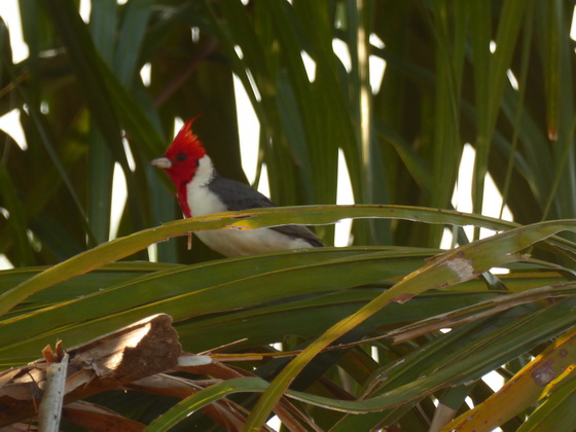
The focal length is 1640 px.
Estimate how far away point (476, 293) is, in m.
0.76
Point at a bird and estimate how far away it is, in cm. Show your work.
Pixel: (222, 200)
Edge pixels: (165, 152), (294, 249)
Apparent size = sqrt((294 - 165)^2 + (249 - 152)^2) = 161 px
True size ≈ 11.8 cm
Depth = focal length * true size / apparent size = 1640 * 11.8 / 161 = 120.2 cm
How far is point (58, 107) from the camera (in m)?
1.21
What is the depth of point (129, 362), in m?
0.66
